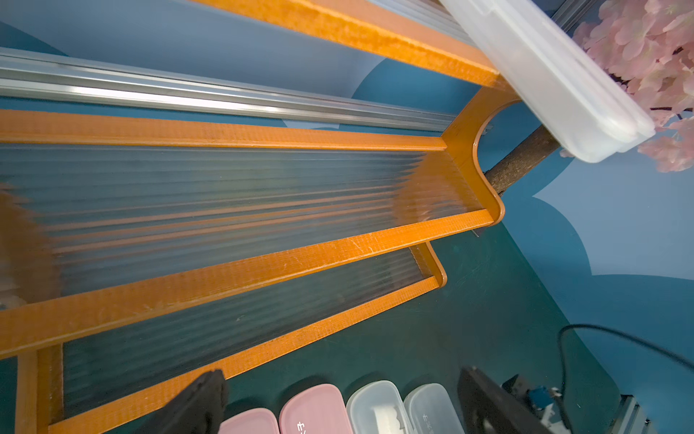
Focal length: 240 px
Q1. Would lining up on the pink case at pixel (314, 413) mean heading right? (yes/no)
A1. No.

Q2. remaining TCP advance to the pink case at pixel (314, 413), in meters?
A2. Around 0.093 meters to go.

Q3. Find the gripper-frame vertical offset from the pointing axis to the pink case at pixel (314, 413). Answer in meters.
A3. It's 0.198 meters down.

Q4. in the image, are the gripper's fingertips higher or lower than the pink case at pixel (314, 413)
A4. In the image, the gripper's fingertips appear higher than the pink case at pixel (314, 413).

